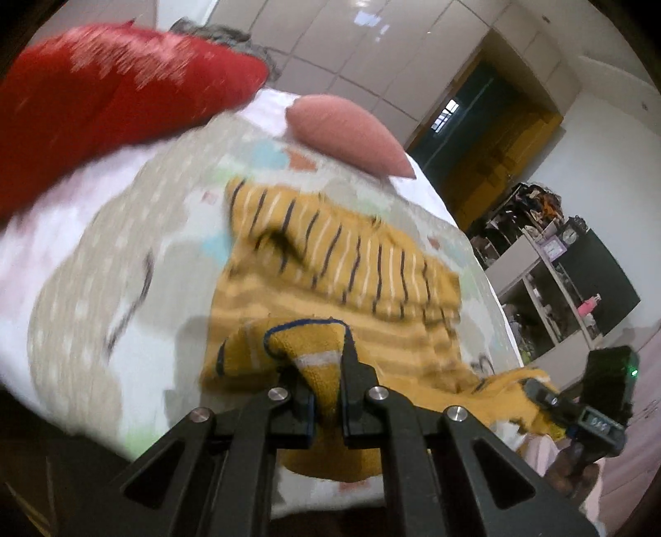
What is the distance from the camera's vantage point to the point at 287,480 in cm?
16.1

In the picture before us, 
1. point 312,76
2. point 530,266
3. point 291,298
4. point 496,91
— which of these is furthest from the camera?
point 496,91

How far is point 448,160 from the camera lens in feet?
9.745

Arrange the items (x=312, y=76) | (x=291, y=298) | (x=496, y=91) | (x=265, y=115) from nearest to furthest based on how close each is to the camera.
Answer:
(x=291, y=298)
(x=265, y=115)
(x=312, y=76)
(x=496, y=91)

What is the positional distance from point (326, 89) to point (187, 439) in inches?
92.11

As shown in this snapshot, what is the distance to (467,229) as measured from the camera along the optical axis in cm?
253.8

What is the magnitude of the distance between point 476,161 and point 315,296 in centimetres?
333.8

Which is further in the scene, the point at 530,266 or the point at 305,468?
the point at 530,266

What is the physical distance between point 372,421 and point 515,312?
2.037 meters

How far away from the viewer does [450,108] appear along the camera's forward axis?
245.4 centimetres

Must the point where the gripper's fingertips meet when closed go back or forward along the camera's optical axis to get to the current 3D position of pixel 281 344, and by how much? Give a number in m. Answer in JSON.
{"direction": "back", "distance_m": 0.021}

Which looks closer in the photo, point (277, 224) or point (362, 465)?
point (362, 465)

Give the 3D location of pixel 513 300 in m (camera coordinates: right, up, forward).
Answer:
(1.440, -0.194, 1.583)

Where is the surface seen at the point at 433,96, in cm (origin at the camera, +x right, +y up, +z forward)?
(93.6, 159.5, 170.3)

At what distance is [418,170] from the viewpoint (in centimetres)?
122.3

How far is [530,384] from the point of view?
0.165 meters

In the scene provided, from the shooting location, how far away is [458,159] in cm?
293.1

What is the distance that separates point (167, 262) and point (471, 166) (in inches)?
136.44

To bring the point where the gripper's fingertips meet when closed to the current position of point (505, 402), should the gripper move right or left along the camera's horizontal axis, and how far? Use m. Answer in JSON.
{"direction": "right", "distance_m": 0.161}

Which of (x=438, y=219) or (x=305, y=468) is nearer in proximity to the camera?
(x=305, y=468)

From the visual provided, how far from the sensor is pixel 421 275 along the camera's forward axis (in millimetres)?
365

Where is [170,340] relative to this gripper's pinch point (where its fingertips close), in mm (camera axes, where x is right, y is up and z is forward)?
(-136, -21, 52)

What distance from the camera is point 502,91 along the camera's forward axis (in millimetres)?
2068

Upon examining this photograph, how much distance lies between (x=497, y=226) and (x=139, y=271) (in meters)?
2.688

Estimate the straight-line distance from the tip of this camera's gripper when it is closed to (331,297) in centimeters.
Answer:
16.5

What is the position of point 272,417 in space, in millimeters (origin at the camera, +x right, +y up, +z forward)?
(-18, -46, 72)

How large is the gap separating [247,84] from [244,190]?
0.556m
